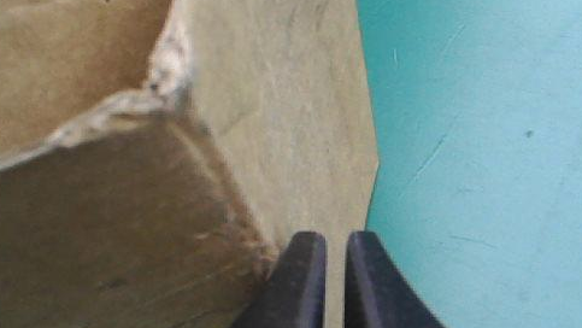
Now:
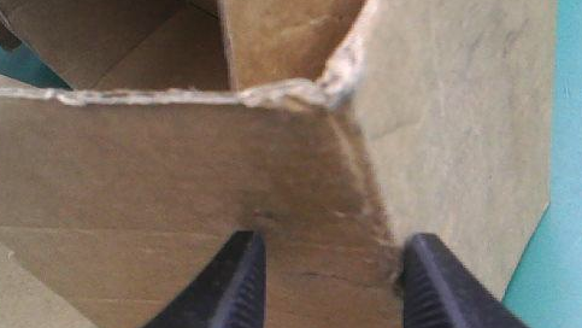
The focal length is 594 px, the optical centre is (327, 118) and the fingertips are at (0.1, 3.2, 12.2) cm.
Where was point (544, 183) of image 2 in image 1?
[372, 145]
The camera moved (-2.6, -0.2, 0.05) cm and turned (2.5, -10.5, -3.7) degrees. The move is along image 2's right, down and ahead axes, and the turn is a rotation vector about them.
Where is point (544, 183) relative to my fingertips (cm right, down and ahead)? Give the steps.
Match in image 1: (372, 145)
Lens distortion: small
With the camera's turn undone = (372, 145) rotated by (-2.5, 10.5, 3.7) degrees = (482, 179)
Parallax in x = 482 - 544 = -62 px
Pixels from centre = 482 - 327 = 155 px
Depth = (focal length · move right - pixels from centre · move ahead) / parallax = (594 · (-2.6) - 155 · 0.05) / (-62) = (-1544.4 - 7.75) / (-62) = -1552.15 / (-62) = 25.0 cm
Right of the camera = (x - centre x) · depth / focal length = (544 - 327) · 25.0 / 594 = 9.1 cm
Down from the camera = (y - centre y) · depth / focal length = (183 - 118) · 25.0 / 594 = 2.7 cm
Offset = (right, down, depth) - fingertips = (9.1, 2.7, 25.0) - (0.1, 3.2, 12.2) = (9.0, -0.5, 12.8) cm
Would the fingertips close on that exact spot? no
